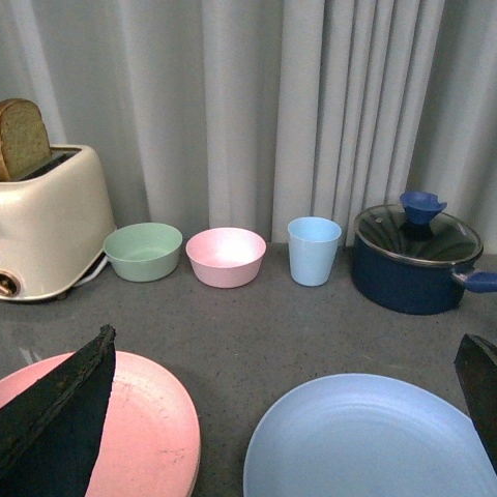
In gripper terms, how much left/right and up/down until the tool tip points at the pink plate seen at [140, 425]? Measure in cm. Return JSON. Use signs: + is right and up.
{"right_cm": -11, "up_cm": -27}
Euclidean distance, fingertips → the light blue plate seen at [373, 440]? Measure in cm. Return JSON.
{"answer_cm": 34}
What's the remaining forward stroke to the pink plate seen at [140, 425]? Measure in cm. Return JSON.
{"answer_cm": 18}
